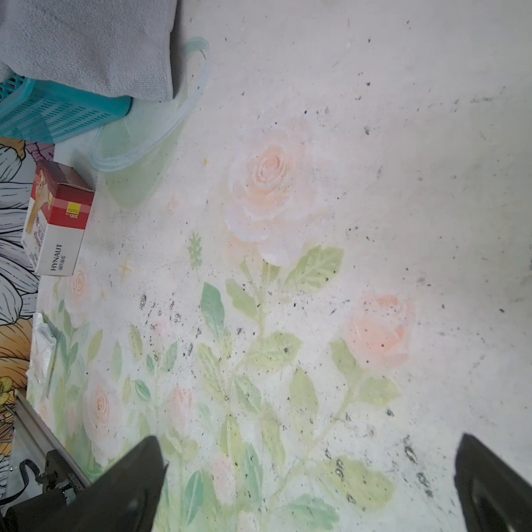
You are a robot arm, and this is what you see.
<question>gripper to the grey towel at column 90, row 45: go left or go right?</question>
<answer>Pretty sure it's left.</answer>
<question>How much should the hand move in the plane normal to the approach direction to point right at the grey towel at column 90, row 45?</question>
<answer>The gripper should go 21.1 cm left and 15.1 cm up.</answer>
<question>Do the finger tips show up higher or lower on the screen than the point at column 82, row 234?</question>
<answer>In the shot, the finger tips appear lower than the point at column 82, row 234.</answer>
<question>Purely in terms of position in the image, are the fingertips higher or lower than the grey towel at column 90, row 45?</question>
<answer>In the image, the fingertips appear lower than the grey towel at column 90, row 45.</answer>
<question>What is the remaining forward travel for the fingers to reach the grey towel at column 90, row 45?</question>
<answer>Roughly 30.3 cm.</answer>
